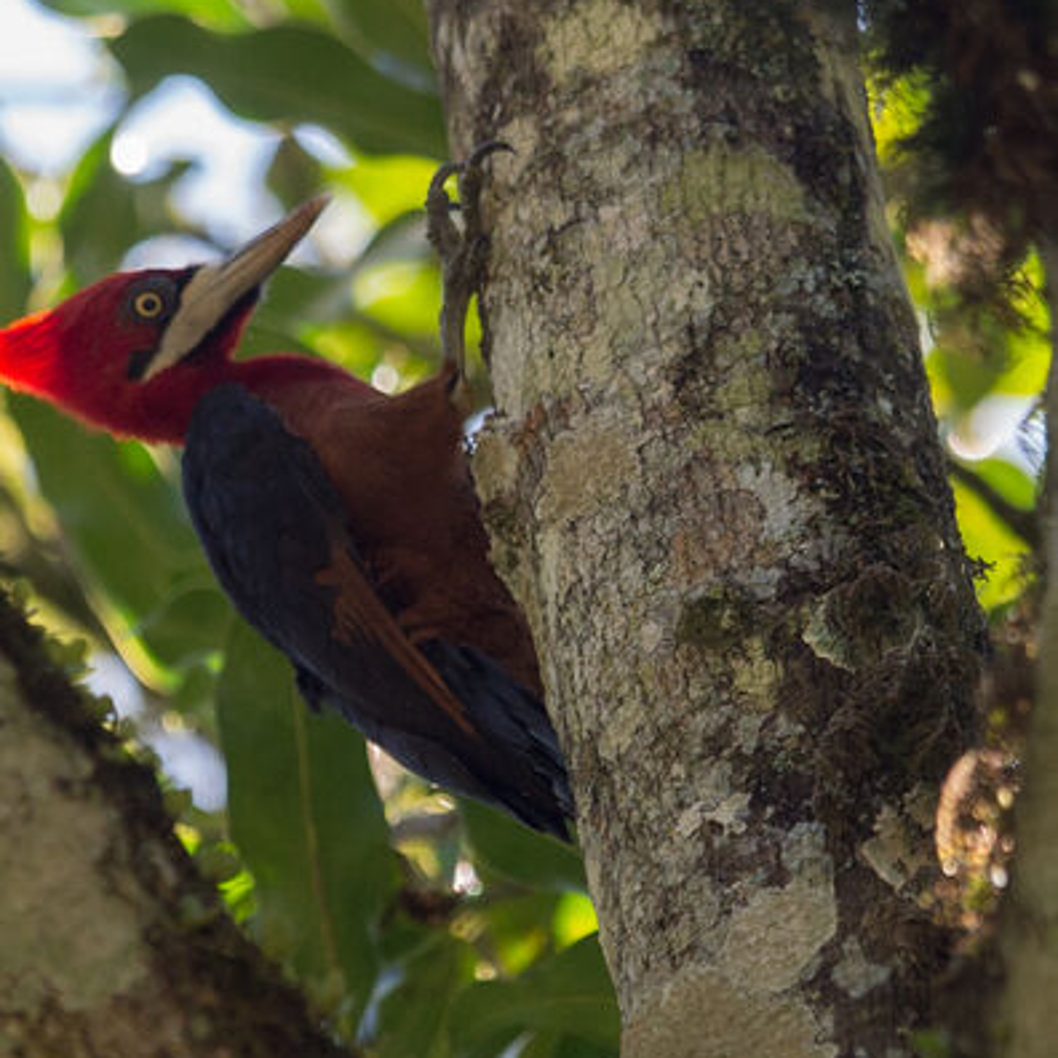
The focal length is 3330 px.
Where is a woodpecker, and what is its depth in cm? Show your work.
Position in the image: (319, 511)
Edge pixels: (110, 276), (570, 816)
Size in the image = sqrt((570 - 110)^2 + (816 - 276)^2) = 709 px
True size: about 19.1 cm
Distance = focal length * true size / size in the image = 3330 * 19.1 / 709 = 89.7 cm
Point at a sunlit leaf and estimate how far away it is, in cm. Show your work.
Position in the image: (287, 81)
Edge pixels: (116, 38), (442, 124)
Size in the image = sqrt((442 - 116)^2 + (124 - 38)^2) = 337 px
True size: about 8.8 cm
Distance = focal length * true size / size in the image = 3330 * 8.8 / 337 = 87.0 cm
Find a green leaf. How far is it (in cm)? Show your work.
Position in the image: (303, 821)
Edge pixels: (236, 618), (356, 1003)
Size in the image = sqrt((356 - 236)^2 + (1003 - 618)^2) = 403 px
True size: about 10.1 cm
Distance = focal length * true size / size in the image = 3330 * 10.1 / 403 = 83.5 cm
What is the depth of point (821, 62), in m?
0.66
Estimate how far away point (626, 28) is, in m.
0.66
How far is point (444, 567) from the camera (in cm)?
89.1
